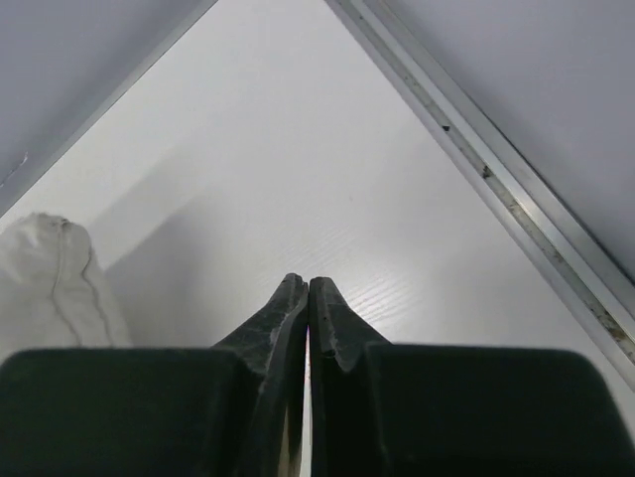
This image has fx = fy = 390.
Distance between pixel (496, 129) and pixel (142, 134) please
(Unit: centimeters) Answer in JSON.
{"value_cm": 36.3}
Depth check: is pixel (592, 322) in front of pixel (142, 134) from the camera's point of view? Answer in JSON.
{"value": true}
please estimate depth for pixel (545, 120)
(Unit: centimeters) Answer in JSON.
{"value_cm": 26.8}
Tell me: pixel (92, 165) or pixel (239, 170), which is nearer the camera? Answer in JSON.
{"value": "pixel (239, 170)"}
Can you see whether pixel (208, 131) or pixel (496, 129) is farther from the camera? Answer in JSON.
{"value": "pixel (208, 131)"}
Roughly how far is pixel (239, 170) from pixel (592, 322) in the actual scene, in centimeters? Answer in JSON.
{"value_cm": 31.5}
